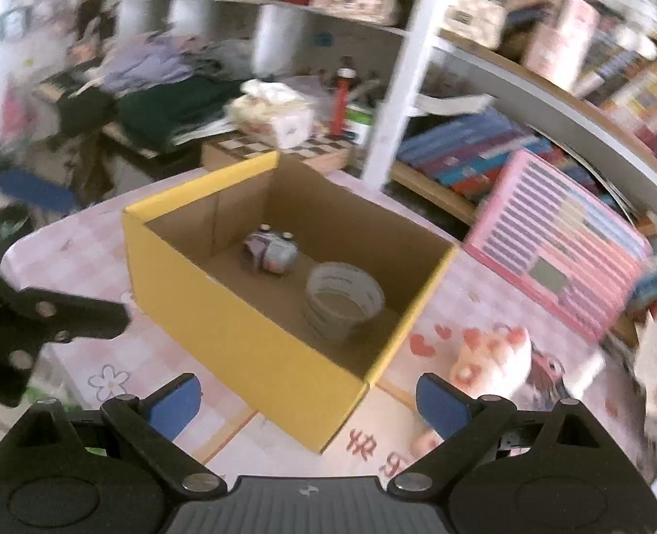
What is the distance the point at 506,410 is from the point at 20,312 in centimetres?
15.3

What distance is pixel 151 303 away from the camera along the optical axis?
1.027 feet

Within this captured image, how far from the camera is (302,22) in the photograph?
81.9 centimetres

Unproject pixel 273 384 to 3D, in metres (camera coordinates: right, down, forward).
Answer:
(-0.040, 0.085, 0.254)

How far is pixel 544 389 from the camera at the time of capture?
40.2 cm

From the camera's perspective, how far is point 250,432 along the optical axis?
0.901ft

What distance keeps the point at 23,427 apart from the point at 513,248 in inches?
25.33

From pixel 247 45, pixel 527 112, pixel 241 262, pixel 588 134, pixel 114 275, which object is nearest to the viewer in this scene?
pixel 114 275

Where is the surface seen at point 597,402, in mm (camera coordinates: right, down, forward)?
(412, 192, 410)

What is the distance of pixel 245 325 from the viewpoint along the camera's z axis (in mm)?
237

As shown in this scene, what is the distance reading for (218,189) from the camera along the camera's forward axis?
14.11 inches

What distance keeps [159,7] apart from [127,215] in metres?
1.35

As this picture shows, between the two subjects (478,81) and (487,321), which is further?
(478,81)

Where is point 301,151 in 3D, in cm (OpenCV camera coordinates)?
(-4.5, -20.3, 61.6)

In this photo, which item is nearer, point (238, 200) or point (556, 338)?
point (238, 200)

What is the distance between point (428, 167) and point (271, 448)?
0.60 metres

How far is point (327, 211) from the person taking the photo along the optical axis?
1.372 feet

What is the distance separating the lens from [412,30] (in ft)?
1.67

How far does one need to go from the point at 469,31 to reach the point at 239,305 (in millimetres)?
567

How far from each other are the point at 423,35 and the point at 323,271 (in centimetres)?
44.3

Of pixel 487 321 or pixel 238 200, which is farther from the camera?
pixel 487 321

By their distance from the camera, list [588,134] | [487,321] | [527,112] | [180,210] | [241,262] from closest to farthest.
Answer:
[180,210], [241,262], [487,321], [588,134], [527,112]

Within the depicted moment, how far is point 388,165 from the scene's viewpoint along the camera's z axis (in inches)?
26.22
